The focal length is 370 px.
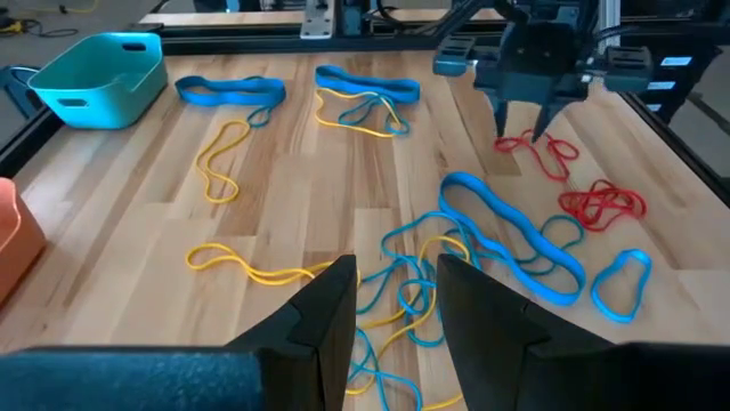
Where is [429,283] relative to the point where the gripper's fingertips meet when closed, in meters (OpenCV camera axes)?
(0.038, 0.039, 0.175)

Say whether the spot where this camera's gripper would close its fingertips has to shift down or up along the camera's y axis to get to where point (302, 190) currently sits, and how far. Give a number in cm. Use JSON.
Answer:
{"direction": "up", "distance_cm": 3.8}

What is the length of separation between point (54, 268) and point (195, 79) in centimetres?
30.1

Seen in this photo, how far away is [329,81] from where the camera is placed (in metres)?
0.50

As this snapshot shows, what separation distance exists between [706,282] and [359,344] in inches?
11.08

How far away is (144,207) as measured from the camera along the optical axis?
358 millimetres

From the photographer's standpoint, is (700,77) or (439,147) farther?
(700,77)

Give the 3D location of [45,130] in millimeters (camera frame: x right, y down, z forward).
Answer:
(-381, -92, 432)

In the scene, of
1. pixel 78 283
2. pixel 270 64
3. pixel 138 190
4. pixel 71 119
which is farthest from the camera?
pixel 270 64

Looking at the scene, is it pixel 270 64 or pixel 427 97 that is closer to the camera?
pixel 427 97

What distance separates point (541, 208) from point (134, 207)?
394 mm

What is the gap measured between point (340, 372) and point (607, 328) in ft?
0.88

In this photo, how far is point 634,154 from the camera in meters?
0.41

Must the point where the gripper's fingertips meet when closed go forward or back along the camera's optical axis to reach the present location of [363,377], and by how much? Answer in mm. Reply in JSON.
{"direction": "forward", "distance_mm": 137}

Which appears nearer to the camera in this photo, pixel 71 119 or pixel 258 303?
pixel 258 303

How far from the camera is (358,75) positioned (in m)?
0.53

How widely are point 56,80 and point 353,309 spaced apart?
53.7cm

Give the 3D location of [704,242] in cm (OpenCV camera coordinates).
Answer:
(29.6, 3.0, 32.1)

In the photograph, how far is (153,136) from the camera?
1.431ft

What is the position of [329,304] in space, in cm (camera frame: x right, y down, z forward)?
(-0.8, 1.9, 7.3)

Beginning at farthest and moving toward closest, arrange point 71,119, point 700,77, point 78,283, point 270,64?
point 700,77, point 270,64, point 71,119, point 78,283

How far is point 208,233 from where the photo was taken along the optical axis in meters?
0.34

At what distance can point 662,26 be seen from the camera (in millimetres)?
582

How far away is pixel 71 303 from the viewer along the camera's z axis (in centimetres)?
28.6

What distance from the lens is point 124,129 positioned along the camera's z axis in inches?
17.61

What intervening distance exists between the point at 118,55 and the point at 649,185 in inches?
26.66

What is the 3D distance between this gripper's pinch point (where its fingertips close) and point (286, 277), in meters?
0.21
